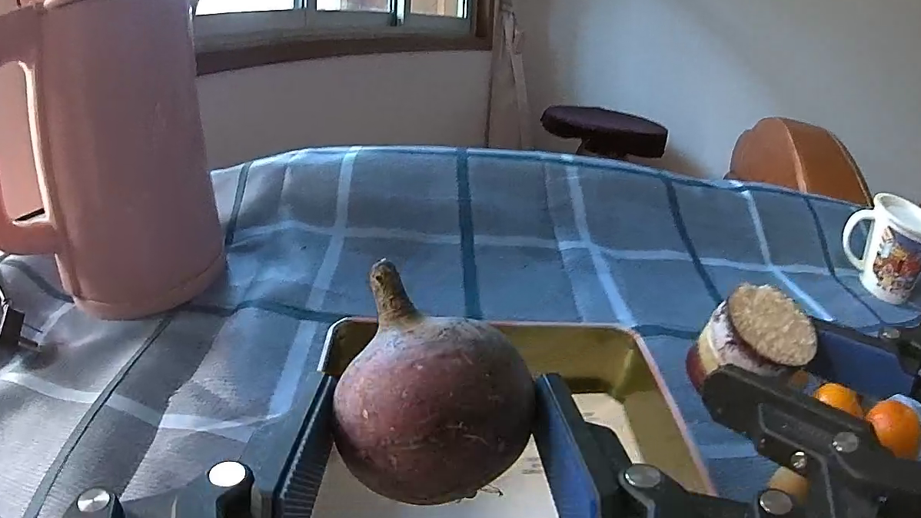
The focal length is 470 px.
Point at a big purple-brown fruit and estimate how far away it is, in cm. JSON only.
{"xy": [432, 412], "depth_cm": 9.2}
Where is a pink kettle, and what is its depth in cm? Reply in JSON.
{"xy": [128, 228], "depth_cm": 26.7}
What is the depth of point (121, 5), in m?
0.211
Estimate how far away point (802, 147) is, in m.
1.093
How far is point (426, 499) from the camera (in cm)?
9.6
